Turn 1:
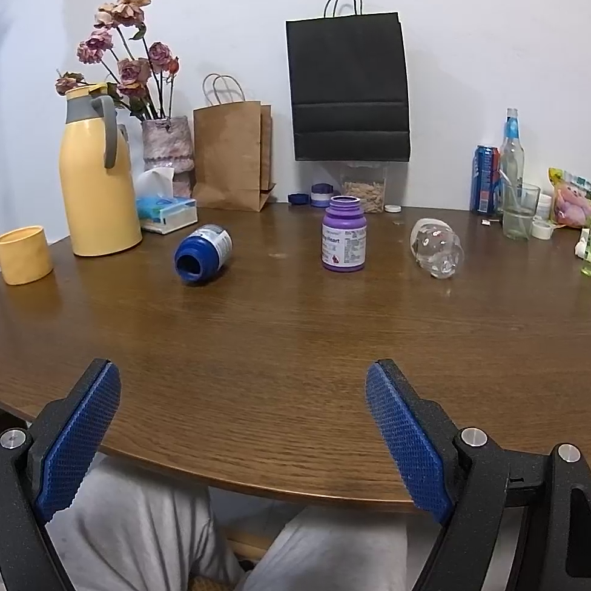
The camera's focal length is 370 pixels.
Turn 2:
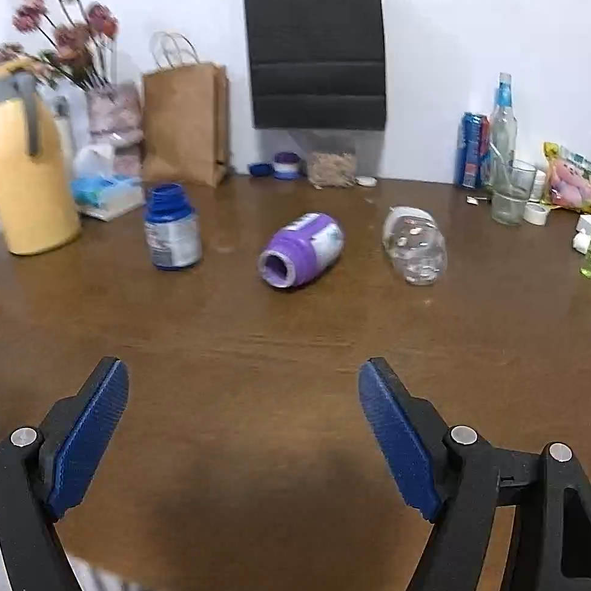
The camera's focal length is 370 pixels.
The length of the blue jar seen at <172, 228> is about 10.7 cm.
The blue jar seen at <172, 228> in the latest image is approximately 6.7 cm in width.
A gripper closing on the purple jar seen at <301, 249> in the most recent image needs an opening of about 6.6 cm.
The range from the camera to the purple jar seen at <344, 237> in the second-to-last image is 48.9 cm.
